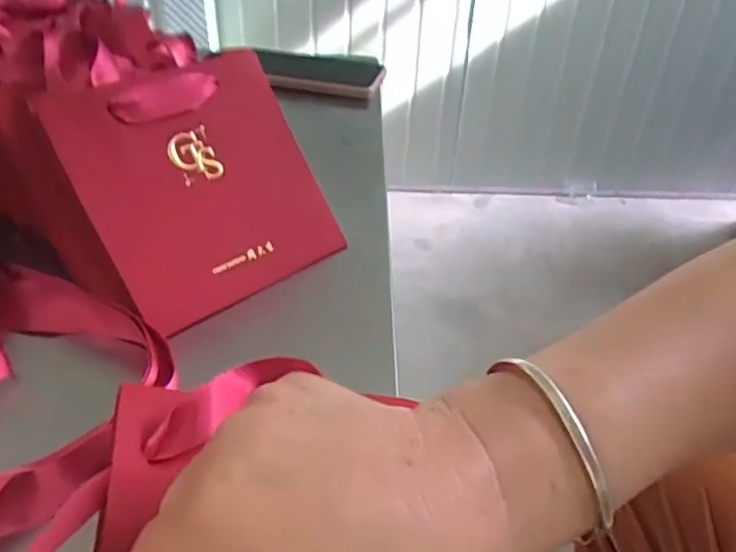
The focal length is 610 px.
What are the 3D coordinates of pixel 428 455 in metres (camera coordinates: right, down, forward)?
(0.017, 0.049, 0.168)

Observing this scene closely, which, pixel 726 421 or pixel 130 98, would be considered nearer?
pixel 726 421

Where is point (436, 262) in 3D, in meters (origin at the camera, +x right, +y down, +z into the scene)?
(0.200, -0.040, 1.787)

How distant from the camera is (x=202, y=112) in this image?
1.202 feet

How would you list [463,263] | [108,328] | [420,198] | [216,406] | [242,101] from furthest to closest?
[420,198]
[463,263]
[242,101]
[108,328]
[216,406]

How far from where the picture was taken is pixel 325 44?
1.67 metres

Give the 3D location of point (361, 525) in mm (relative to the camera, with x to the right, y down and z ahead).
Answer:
(-2, 62, 151)

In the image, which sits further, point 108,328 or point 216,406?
point 108,328

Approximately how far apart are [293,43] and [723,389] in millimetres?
1637

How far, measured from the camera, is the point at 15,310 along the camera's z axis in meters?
0.33

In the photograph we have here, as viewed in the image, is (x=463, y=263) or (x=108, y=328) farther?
(x=463, y=263)

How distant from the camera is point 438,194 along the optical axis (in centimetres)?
202.6

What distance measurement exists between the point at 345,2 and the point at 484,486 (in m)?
1.59

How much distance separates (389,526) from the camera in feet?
0.50

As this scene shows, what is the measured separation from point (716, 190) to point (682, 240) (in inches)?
13.36

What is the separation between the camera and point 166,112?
1.166ft

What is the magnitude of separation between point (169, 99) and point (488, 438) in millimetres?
277

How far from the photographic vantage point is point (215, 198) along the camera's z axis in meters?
0.37

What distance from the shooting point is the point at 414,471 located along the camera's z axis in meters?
0.16

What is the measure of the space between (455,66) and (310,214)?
1615 mm

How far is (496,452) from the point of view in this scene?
17.0cm

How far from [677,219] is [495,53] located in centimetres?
82.7

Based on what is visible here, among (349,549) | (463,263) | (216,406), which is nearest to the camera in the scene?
(349,549)
